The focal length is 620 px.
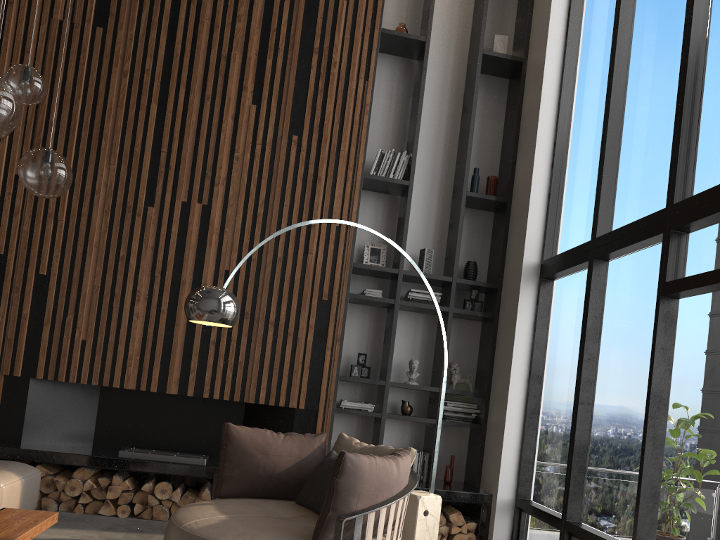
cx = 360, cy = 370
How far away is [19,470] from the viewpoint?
171 inches

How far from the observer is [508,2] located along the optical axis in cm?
616

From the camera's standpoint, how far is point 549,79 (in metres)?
5.40

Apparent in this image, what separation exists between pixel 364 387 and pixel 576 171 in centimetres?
264

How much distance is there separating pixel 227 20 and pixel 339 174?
1.59 m

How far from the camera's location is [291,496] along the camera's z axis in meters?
4.24

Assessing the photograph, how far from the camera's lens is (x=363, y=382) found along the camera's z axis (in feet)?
18.1

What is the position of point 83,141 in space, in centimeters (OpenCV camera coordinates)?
(-226, -187, 503)

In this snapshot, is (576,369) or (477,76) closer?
(576,369)

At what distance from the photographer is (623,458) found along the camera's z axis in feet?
13.1

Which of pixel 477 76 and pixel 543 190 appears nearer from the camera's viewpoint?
pixel 543 190

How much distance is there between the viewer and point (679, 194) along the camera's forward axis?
363 cm

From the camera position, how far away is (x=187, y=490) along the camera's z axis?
5.16 metres

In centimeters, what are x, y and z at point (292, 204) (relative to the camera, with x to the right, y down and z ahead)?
(-58, -143, 530)

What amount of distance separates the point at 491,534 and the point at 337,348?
207 cm

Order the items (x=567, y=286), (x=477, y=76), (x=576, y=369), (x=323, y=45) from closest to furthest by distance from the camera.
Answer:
1. (x=576, y=369)
2. (x=567, y=286)
3. (x=323, y=45)
4. (x=477, y=76)

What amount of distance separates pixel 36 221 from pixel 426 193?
3.45 metres

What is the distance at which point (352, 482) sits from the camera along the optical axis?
317 cm

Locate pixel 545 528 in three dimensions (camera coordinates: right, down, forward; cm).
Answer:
(146, 125, 485)

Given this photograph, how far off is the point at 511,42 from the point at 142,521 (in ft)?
18.6

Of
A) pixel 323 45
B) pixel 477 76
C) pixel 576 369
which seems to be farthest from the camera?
pixel 477 76

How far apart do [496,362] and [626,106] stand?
7.54 feet

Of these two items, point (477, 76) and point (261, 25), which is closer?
point (261, 25)
